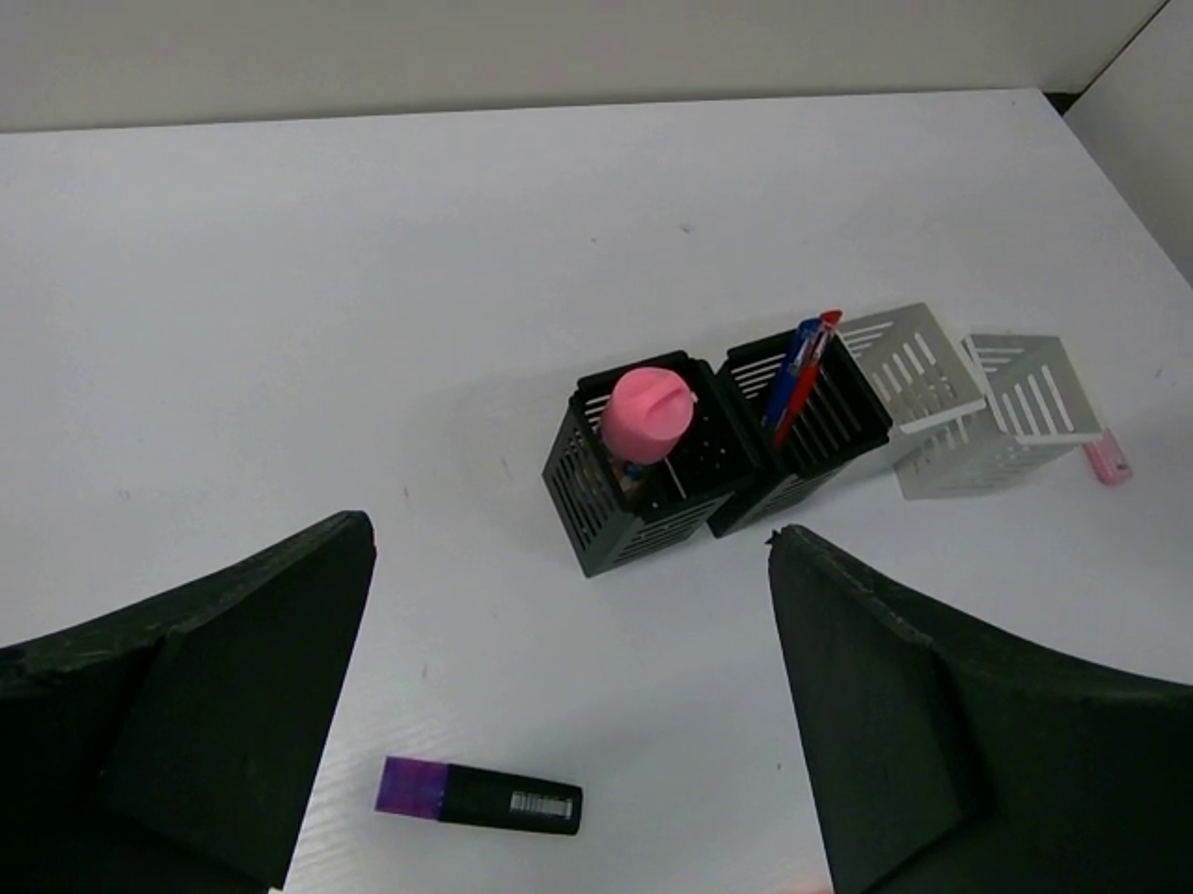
How wide does the pink marker near (647, 410) measure? [inches]
1.6
Let me know the length of the purple-capped highlighter near (450, 792). [inches]
4.0
Estimate the distance between the camera and the pink marker near (647, 410). [inches]
13.9
